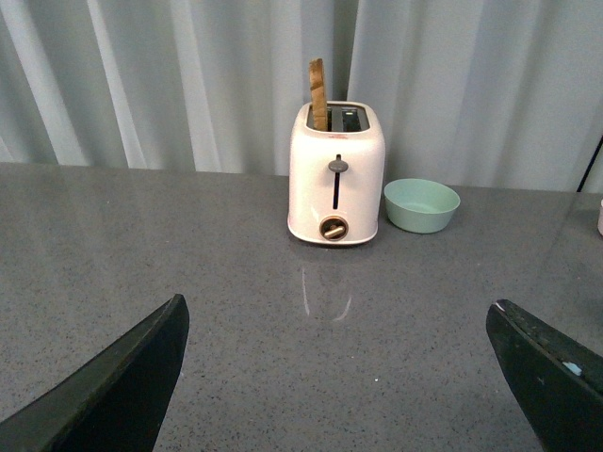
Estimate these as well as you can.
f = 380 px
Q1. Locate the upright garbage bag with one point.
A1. not found

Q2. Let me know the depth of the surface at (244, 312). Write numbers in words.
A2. four hundred forty-one millimetres

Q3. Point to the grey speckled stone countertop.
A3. (188, 235)

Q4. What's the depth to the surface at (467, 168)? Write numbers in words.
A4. seven hundred forty millimetres

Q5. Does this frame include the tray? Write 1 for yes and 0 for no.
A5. 0

